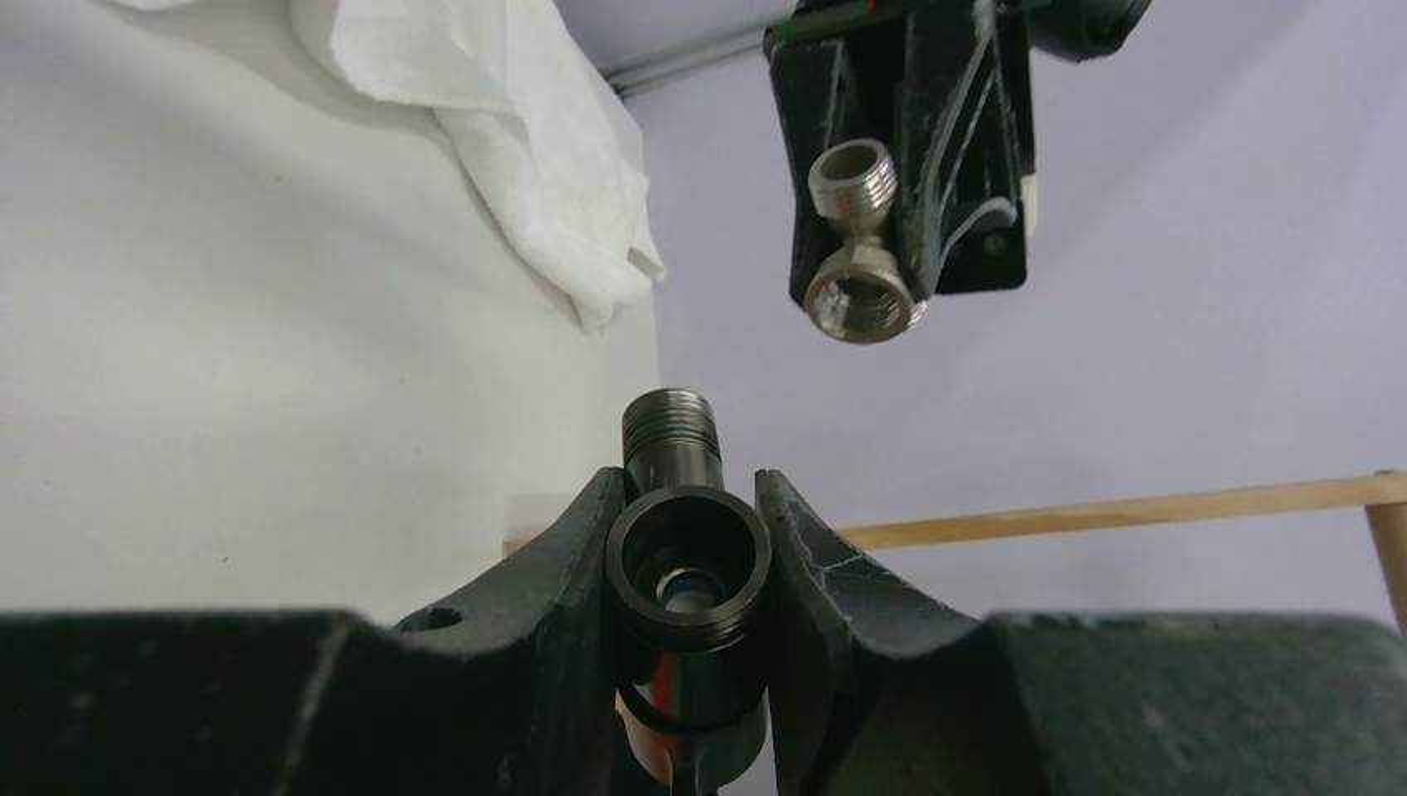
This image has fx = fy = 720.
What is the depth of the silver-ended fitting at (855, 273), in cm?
17.9
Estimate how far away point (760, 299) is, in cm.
83.2
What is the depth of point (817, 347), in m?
0.801
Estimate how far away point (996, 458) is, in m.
0.723
